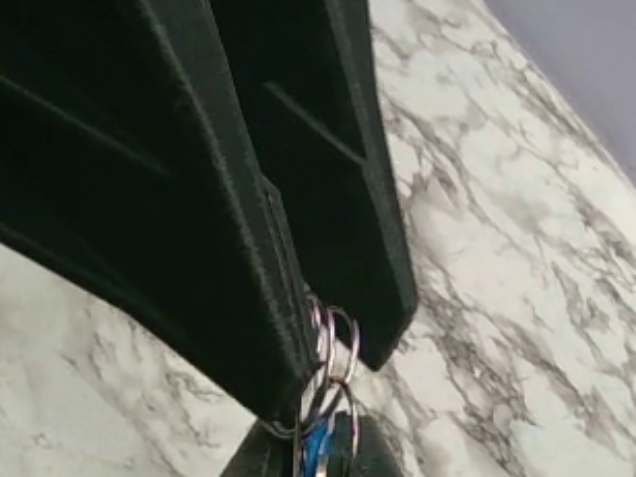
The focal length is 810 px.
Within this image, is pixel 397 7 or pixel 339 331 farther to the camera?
pixel 397 7

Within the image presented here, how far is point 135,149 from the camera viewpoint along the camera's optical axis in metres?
0.116

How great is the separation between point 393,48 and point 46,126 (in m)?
0.659

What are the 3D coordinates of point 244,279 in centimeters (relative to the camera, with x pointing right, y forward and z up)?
(-1.0, 11.2, -0.6)

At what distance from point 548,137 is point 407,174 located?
0.628 ft

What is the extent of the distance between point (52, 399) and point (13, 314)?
55 mm

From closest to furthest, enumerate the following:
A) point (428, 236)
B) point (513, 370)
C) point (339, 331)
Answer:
1. point (339, 331)
2. point (513, 370)
3. point (428, 236)

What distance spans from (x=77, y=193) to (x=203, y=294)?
0.027 metres

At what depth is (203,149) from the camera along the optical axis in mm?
110

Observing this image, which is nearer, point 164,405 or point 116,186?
point 116,186

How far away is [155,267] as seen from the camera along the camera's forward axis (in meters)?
0.121

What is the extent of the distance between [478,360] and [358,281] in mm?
443

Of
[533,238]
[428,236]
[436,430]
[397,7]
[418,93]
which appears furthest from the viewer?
[397,7]

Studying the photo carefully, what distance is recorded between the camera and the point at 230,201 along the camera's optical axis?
11.0cm

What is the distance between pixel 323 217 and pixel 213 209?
2.9 cm

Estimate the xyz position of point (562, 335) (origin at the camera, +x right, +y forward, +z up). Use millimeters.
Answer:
(187, 607, -74)

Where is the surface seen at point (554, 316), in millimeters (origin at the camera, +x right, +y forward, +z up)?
(183, 617, -61)

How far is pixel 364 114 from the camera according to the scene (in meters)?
0.132

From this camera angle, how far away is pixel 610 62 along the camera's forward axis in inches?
31.15

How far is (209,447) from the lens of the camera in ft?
1.449

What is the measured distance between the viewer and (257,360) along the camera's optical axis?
0.114 m

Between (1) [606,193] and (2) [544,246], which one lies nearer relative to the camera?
(2) [544,246]

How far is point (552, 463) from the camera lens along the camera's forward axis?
526 mm
